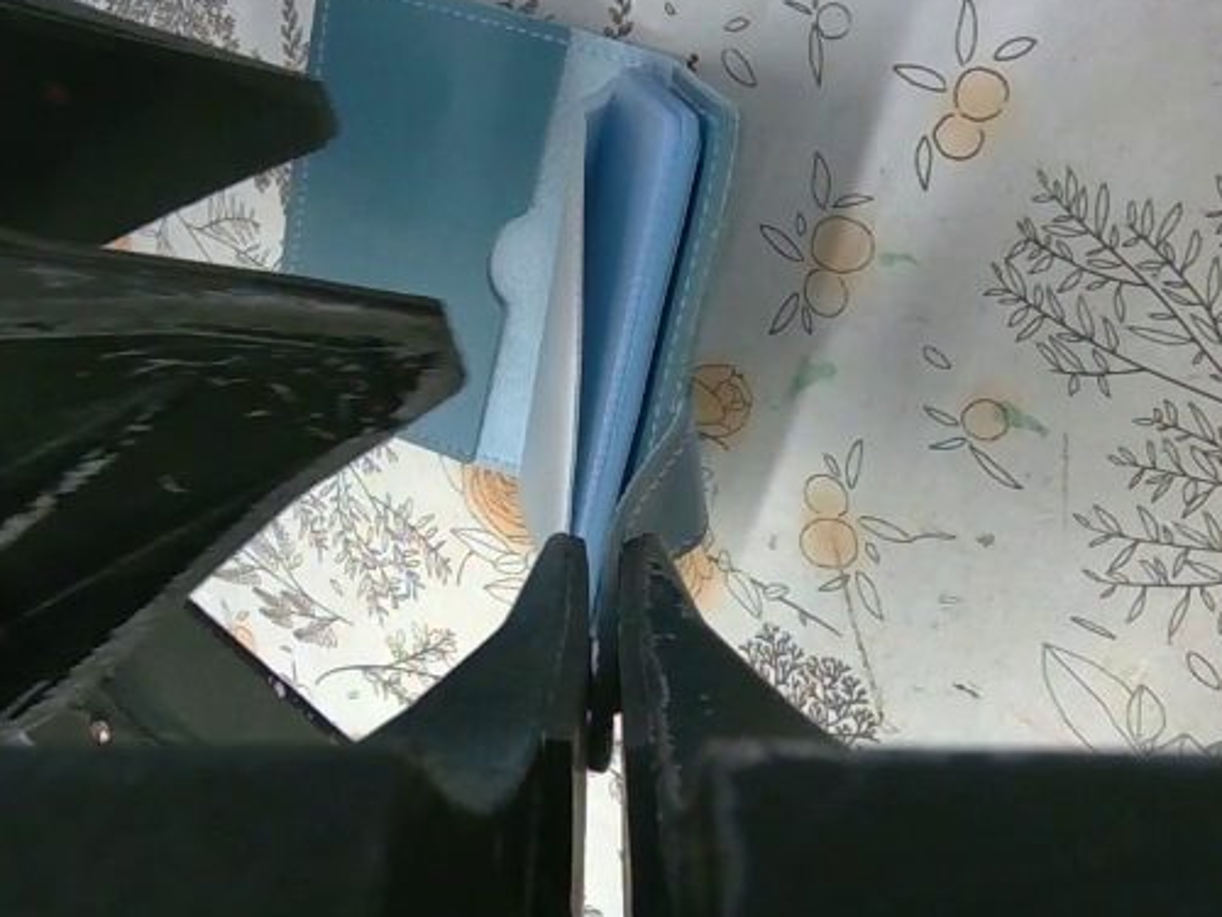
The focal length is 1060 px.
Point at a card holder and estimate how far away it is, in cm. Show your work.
Position in the image: (448, 204)
Edges: (487, 466), (526, 17)
Apparent size = sqrt((526 - 487)^2 + (466 - 17)^2) = 451 px
Real size: about 10.1 cm
Distance from the camera = focal length * real size / apparent size = 1060 * 10.1 / 451 = 23.7 cm
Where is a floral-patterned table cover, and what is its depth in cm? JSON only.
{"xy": [1169, 370], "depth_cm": 17.8}
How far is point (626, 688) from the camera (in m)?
0.089
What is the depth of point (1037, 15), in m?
0.179
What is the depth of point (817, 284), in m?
0.210
